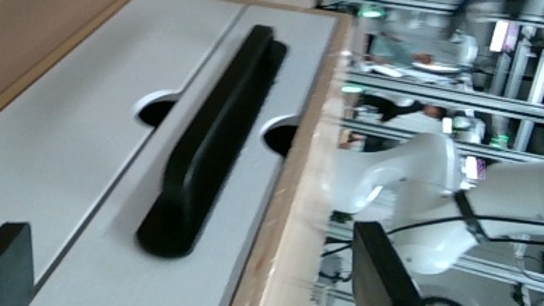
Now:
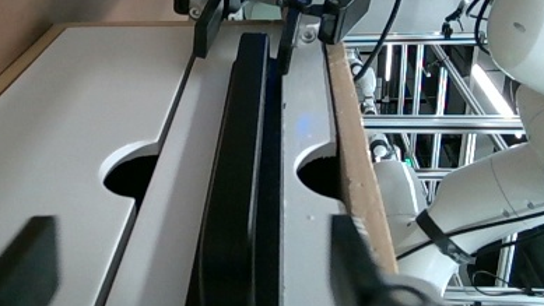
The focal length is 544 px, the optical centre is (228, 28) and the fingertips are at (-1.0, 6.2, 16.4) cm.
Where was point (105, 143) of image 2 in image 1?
[143, 87]
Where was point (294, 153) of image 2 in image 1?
[267, 118]
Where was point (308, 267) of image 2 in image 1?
[241, 193]
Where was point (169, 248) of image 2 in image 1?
[162, 162]
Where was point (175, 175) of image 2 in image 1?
[181, 118]
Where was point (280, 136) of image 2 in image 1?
[262, 104]
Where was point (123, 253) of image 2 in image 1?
[134, 160]
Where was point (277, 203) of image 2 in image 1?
[237, 149]
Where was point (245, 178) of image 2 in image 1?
[206, 126]
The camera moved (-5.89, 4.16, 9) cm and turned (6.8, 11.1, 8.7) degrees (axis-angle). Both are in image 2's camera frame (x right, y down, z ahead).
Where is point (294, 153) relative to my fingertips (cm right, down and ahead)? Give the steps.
In image 1: (267, 118)
Lens distortion: small
With the camera's turn undone = (267, 118) rotated by (-6.8, -11.1, -8.7) degrees = (180, 187)
Shift in x = 180 - 294 = -114 px
Pixels from centre = 180 - 228 = -48 px
Depth = (focal length * move right - pixels from centre * move ahead) / shift = (544 * (-5.89) - (-48) * 9) / (-114) = (-3204.16 - (-432)) / (-114) = -2772.16 / (-114) = 24.3 cm
Right of the camera = (x - centre x) * depth / focal length = (294 - 228) * 24.3 / 544 = 2.9 cm
Down from the camera = (y - centre y) * depth / focal length = (153 - 28) * 24.3 / 544 = 5.6 cm
From the fingertips = (right, down, depth) - fingertips = (2.9, 5.6, 24.3) - (-1.0, 6.2, 16.4) = (3.9, -0.6, 7.9) cm
Between the fingers? no
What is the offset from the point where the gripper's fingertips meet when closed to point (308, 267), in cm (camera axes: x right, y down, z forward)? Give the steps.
In image 1: (241, 193)
Lens distortion: small
With the camera's turn undone = (241, 193) rotated by (-6.8, -11.1, -8.7) degrees = (165, 273)
Shift in x = 165 - 308 = -143 px
Pixels from centre = 165 - 228 = -63 px
Depth = (focal length * move right - pixels from centre * move ahead) / shift = (544 * (-5.89) - (-63) * 9) / (-143) = (-3204.16 - (-567)) / (-143) = -2637.16 / (-143) = 18.4 cm
Right of the camera = (x - centre x) * depth / focal length = (308 - 228) * 18.4 / 544 = 2.7 cm
Down from the camera = (y - centre y) * depth / focal length = (267 - 28) * 18.4 / 544 = 8.1 cm
From the fingertips = (right, down, depth) - fingertips = (2.7, 8.1, 18.4) - (-1.0, 6.2, 16.4) = (3.7, 1.9, 2.0) cm
Between the fingers? no
